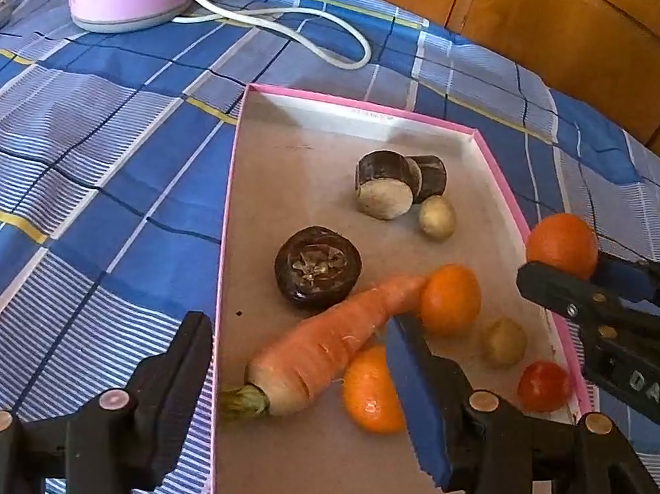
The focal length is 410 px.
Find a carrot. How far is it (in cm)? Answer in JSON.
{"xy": [301, 363], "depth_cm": 15.1}
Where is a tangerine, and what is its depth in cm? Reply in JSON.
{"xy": [368, 393], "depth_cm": 15.0}
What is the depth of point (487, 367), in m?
0.19
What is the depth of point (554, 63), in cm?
45.1
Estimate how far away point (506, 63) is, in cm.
44.5
